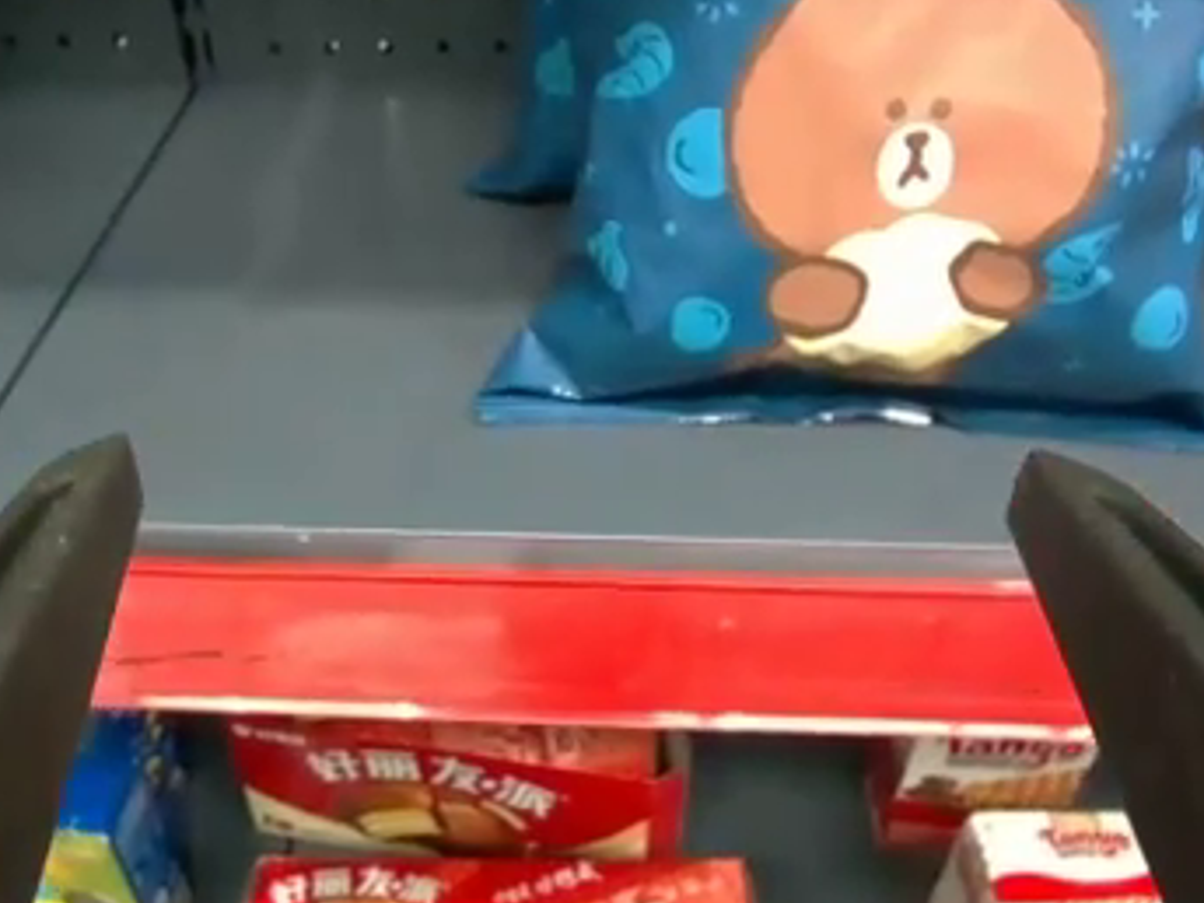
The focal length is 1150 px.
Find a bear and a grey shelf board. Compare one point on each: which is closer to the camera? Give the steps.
Bear: pixel (922, 99), depth ≈ 25.6 cm
Grey shelf board: pixel (292, 316), depth ≈ 36.7 cm
Depths: 25.6 < 36.7
Closer to the camera: bear
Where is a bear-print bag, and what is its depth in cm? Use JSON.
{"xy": [894, 218], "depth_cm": 26.4}
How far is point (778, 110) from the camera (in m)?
0.262
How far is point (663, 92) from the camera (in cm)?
26.9
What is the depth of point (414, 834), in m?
0.606
